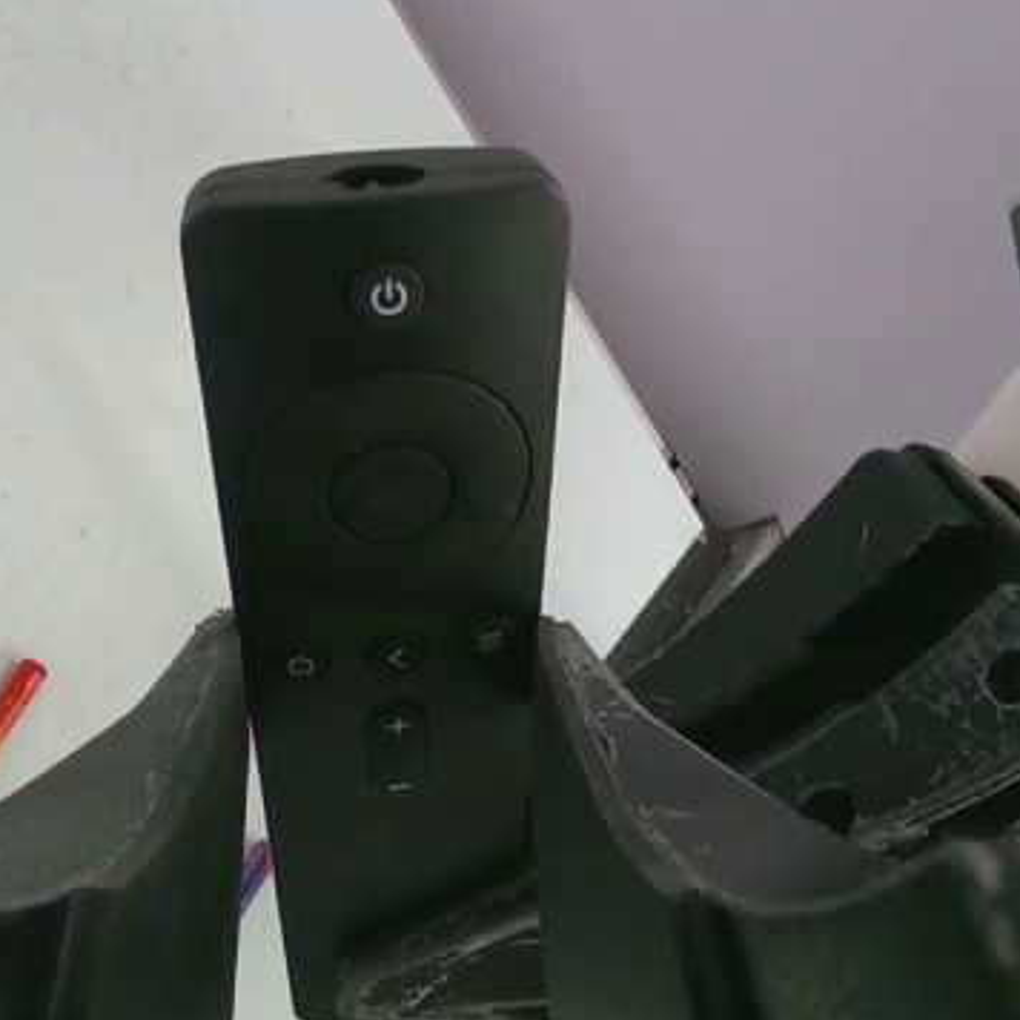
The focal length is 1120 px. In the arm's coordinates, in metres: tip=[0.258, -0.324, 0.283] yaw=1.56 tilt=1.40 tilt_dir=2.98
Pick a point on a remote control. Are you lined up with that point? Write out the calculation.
Remote control: pixel (379, 296)
Going straight down, the gripper lands at: (397, 617)
Gap right in the picture ≈ -0.031 m
Gap up in the picture ≈ 0.020 m
Picture right, in the arm's axes = (cos(yaw), sin(yaw)) = (cos(1.56), sin(1.56)) = (0.011, 1.000)
Picture up, in the arm's axes = (-sin(yaw), cos(yaw)) = (-1.000, 0.011)
Move = gap right × picture right + gap up × picture up = -0.031 × (0.011, 1.000) + 0.020 × (-1.000, 0.011) = (-0.020, -0.031) m
Goal = tip + move = (0.258, -0.324) + (-0.020, -0.031) = (0.238, -0.355) m
Distance to move = √((-0.020)² + (-0.031)²) = 0.037 m
Lined up (within 0.02 m)? 0.037 ≥ 0.02, so no
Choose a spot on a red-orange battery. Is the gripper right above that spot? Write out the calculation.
Red-orange battery: pixel (4, 711)
Going straight down, the gripper lands at: (397, 617)
Gap right in the picture ≈ 0.049 m (measured in the arm's xy plane; from this camera angle, the point appears left of the landing spot)
Gap up in the picture ≈ 0.051 m (measured in the arm's xy plane; from this camera angle, the point appears below the landing spot)
Picture right, in the arm's axes = (cos(yaw), sin(yaw)) = (cos(1.56), sin(1.56)) = (0.011, 1.000)
Picture up, in the arm's axes = (-sin(yaw), cos(yaw)) = (-1.000, 0.011)
Move = gap right × picture right + gap up × picture up = 0.049 × (0.011, 1.000) + 0.051 × (-1.000, 0.011) = (-0.050, 0.050) m
Goal = tip + move = (0.258, -0.324) + (-0.050, 0.050) = (0.208, -0.274) m
Distance to move = √((-0.050)² + 0.050²) = 0.071 m
Lined up (within 0.02 m)? 0.071 ≥ 0.02, so no
